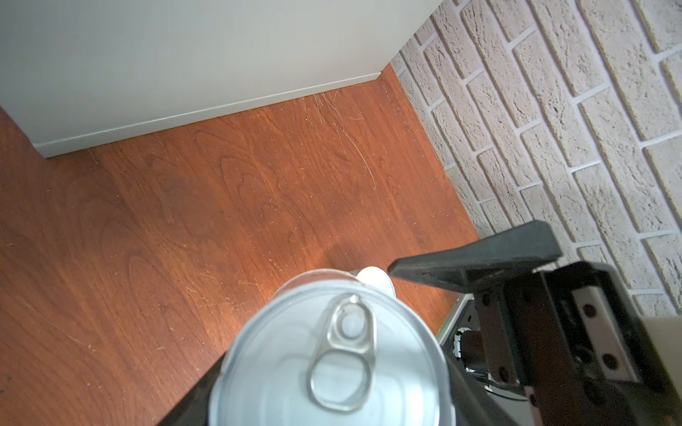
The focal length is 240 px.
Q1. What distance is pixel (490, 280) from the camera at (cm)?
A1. About 14.6 centimetres.

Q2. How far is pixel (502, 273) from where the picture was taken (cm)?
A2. About 13.4 centimetres.

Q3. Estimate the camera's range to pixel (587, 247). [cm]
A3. About 51.4 centimetres.

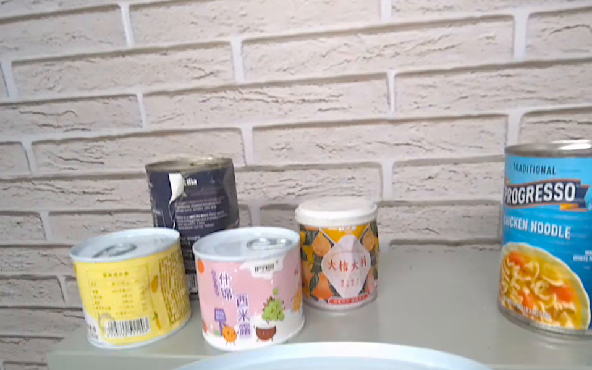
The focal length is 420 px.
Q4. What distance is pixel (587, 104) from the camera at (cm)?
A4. About 44.6 centimetres.

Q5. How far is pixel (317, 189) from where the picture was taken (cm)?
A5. About 53.1 centimetres.

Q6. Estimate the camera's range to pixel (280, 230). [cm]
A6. About 32.3 centimetres.

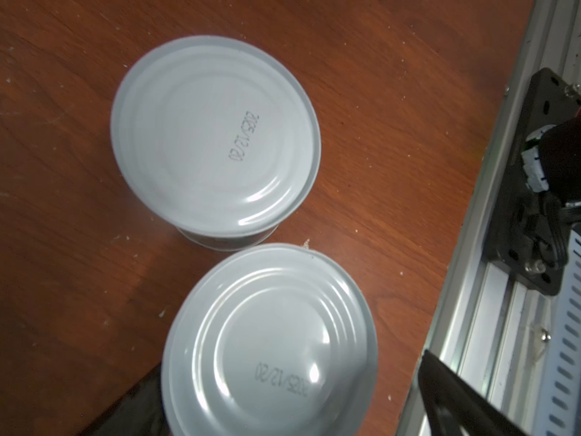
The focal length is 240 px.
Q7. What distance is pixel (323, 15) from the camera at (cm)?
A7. About 19.7 centimetres.

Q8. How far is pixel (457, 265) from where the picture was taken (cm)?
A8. About 18.5 centimetres.

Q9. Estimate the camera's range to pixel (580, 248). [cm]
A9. About 21.5 centimetres.

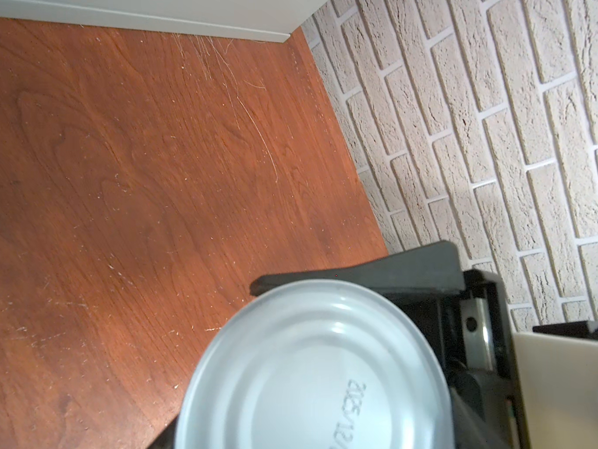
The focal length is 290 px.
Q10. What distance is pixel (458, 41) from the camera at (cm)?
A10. About 49.8 centimetres.

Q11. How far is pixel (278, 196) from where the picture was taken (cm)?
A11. About 42.8 centimetres.

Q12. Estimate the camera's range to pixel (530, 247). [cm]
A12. About 54.4 centimetres.

